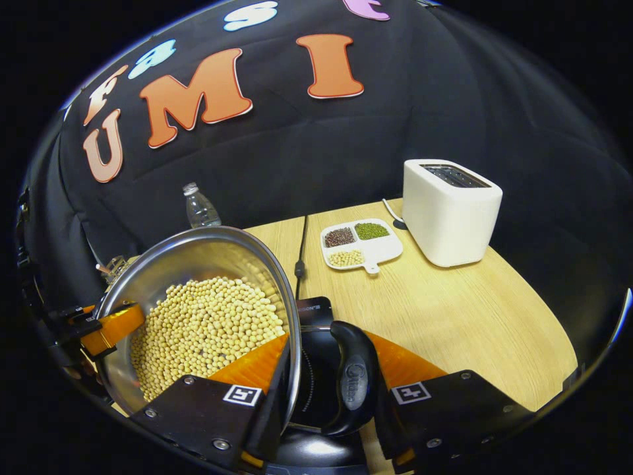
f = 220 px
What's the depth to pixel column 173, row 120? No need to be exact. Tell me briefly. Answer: Close to 43 centimeters.
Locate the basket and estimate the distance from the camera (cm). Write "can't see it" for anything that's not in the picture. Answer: can't see it
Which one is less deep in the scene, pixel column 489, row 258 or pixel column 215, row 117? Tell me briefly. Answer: Pixel column 489, row 258 is closer.
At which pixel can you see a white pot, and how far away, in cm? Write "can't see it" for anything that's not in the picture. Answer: can't see it
